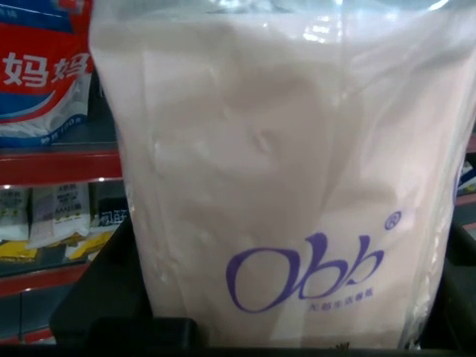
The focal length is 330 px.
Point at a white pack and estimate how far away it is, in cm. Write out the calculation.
Position in the image: (59, 201)
Edges: (33, 217), (89, 213)
Apparent size = √((89 − 33)² + (217 − 213)²) = 56 px
Physical size ≈ 11.4 cm
Distance = focal length × physical size / apparent size = 330 × 11.4 / 56 = 67.2 cm
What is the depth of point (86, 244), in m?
0.664
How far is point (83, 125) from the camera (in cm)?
37.1
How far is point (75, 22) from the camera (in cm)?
25.9
